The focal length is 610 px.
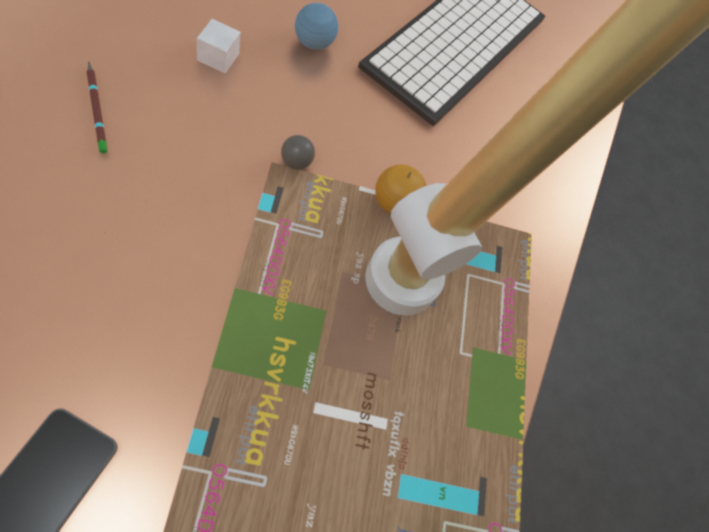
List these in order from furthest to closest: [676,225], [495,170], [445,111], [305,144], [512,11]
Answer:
[676,225] > [512,11] > [445,111] > [305,144] > [495,170]

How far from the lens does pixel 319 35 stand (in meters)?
0.77

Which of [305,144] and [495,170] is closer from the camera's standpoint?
[495,170]

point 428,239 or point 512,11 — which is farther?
point 512,11

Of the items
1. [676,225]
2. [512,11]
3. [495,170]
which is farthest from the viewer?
[676,225]

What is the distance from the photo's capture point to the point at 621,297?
1776 millimetres

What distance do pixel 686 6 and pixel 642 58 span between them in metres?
0.04

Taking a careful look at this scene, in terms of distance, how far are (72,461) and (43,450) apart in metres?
0.03

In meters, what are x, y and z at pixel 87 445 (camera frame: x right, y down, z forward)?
(-0.236, 0.159, 0.542)

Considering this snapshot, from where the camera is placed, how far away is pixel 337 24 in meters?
0.78

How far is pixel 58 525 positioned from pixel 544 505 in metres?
1.24

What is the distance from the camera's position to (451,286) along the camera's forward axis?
0.70 metres

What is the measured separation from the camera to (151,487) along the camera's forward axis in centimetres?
54.6

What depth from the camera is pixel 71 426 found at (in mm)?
546

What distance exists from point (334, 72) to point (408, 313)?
34.6cm

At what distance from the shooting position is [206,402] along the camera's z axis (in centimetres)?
58.6

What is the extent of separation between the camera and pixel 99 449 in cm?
54.2

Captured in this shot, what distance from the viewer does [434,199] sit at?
0.55m

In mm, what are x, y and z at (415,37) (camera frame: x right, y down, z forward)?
(83, -313, 840)

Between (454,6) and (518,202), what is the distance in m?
0.32

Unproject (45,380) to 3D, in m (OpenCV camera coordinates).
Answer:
(-0.285, 0.106, 0.565)

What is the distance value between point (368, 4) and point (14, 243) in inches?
22.17

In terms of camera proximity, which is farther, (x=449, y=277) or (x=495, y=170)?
(x=449, y=277)
